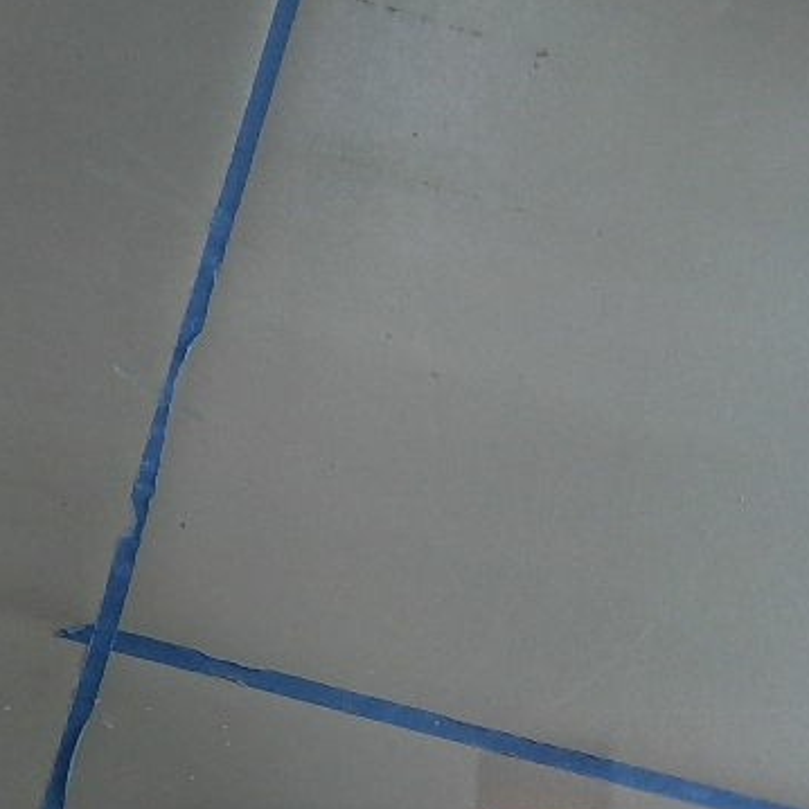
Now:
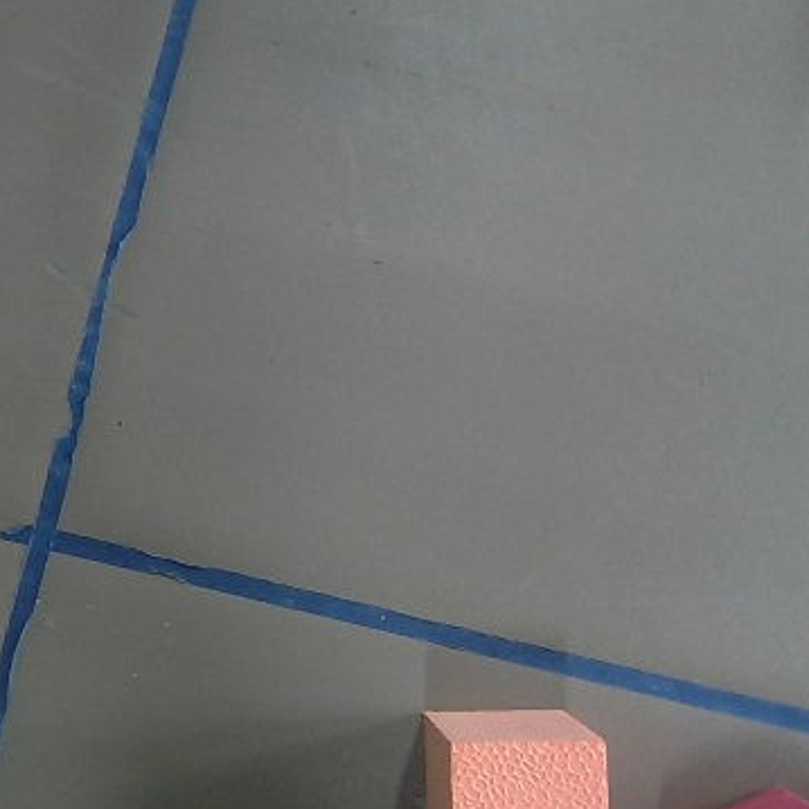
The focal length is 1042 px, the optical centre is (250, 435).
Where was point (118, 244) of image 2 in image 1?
[185, 348]
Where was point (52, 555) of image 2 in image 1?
[113, 655]
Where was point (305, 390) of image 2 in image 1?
[364, 497]
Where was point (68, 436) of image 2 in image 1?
[132, 535]
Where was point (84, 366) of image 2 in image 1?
[149, 466]
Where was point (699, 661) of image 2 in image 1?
[737, 769]
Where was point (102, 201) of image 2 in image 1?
[170, 306]
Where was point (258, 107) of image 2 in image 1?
[323, 221]
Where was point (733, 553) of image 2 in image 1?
[768, 664]
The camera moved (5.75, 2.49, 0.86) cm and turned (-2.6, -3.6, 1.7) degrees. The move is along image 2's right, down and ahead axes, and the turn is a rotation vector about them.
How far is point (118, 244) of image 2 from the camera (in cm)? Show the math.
Match in image 1: (185, 348)
Lens distortion: small
With the camera's turn undone = (185, 348) rotated by (2.6, 3.6, -1.7) degrees = (247, 301)
Disparity in x = 247 - 118 = 129 px
Pixels from centre = 247 - 250 = -3 px
Depth = (focal length × move right - pixels from centre × move ahead) / disparity = (1042 × 5.75 - (-3) × 0.86) / 129 = (5991.5 - (-2.58)) / 129 = 5994.08 / 129 = 46.5 cm
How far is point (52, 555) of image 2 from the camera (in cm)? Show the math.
Match in image 1: (113, 655)
Lens distortion: small
With the camera's turn undone = (113, 655) rotated by (2.6, 3.6, -1.7) degrees = (186, 608)
Disparity in x = 186 - 52 = 134 px
Pixels from centre = 186 - 250 = -64 px
Depth = (focal length × move right - pixels from centre × move ahead) / disparity = (1042 × 5.75 - (-64) × 0.86) / 134 = (5991.5 - (-55.04)) / 134 = 6046.54 / 134 = 45.1 cm
